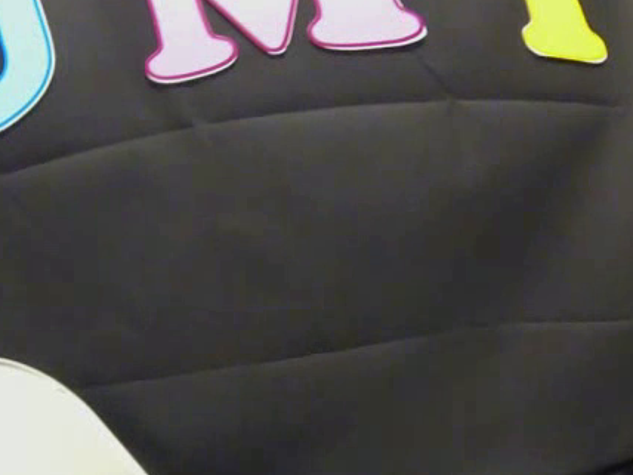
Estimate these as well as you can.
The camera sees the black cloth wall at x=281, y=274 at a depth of 63.8 centimeters.
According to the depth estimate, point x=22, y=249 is 58.3 centimeters from the camera.
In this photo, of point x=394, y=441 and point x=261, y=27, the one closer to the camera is point x=261, y=27.
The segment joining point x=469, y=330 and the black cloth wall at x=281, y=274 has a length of 29.7 centimeters.
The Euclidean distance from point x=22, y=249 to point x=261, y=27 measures 46.3 centimeters.
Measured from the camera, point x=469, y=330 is 69.0 centimeters away.
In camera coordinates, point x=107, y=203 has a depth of 58.5 centimeters.
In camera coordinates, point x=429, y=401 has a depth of 71.9 centimeters.
